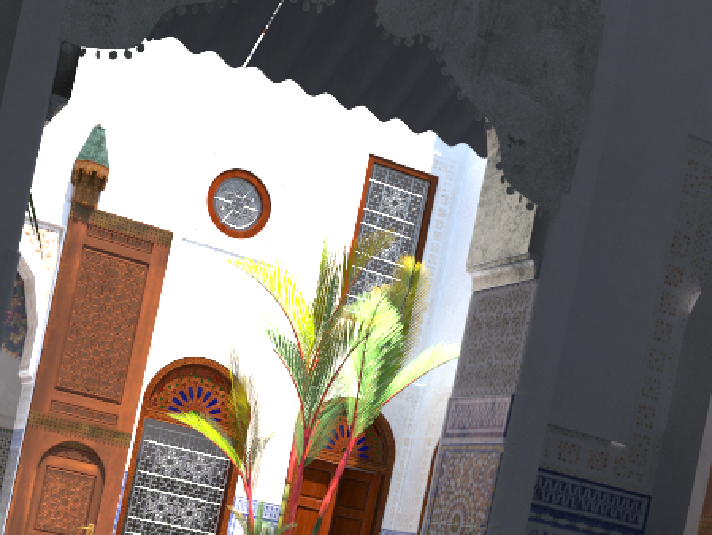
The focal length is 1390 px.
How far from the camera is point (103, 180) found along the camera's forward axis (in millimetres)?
7641

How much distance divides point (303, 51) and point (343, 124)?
4.53 m

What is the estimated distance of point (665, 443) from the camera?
345 centimetres

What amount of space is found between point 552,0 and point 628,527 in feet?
4.07

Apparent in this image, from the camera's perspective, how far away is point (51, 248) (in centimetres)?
755

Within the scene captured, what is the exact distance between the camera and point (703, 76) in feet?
11.9

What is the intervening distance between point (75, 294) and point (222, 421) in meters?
1.10

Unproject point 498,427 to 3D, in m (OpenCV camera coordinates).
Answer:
(0.31, 0.34, 2.99)

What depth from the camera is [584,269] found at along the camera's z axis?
341cm

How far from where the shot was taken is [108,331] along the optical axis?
7563 millimetres

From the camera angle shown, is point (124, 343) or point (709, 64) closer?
point (709, 64)

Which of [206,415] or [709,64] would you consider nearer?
[709,64]

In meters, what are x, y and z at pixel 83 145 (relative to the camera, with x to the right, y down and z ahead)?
(-1.46, -0.64, 7.69)

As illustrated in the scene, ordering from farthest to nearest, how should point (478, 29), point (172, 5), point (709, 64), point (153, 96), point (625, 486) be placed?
point (153, 96) > point (709, 64) > point (625, 486) > point (478, 29) > point (172, 5)

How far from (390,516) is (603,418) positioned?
4977 millimetres

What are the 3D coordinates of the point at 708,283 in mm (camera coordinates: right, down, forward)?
(879, 46, 3567)

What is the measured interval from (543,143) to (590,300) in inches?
20.2

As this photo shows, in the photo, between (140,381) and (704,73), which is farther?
(140,381)

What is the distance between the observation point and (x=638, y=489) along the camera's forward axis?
3418 millimetres

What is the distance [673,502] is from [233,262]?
13.9ft

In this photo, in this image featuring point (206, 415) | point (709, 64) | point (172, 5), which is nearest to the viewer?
point (172, 5)

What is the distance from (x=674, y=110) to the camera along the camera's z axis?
3570 mm

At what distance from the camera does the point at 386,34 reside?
9.59ft
